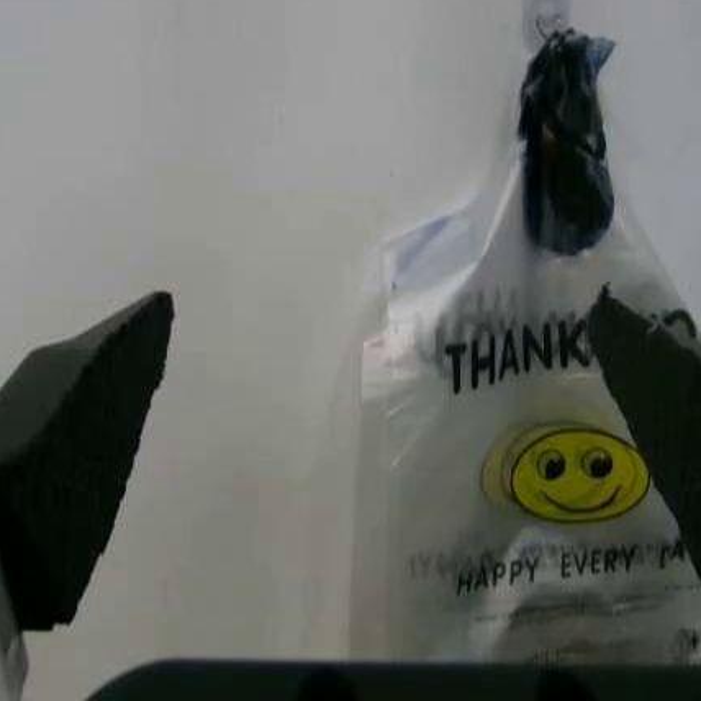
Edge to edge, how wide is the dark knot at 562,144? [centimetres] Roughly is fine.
Just about 6 cm.
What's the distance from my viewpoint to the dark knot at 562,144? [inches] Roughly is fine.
The camera is 16 in from the dark knot at 562,144.
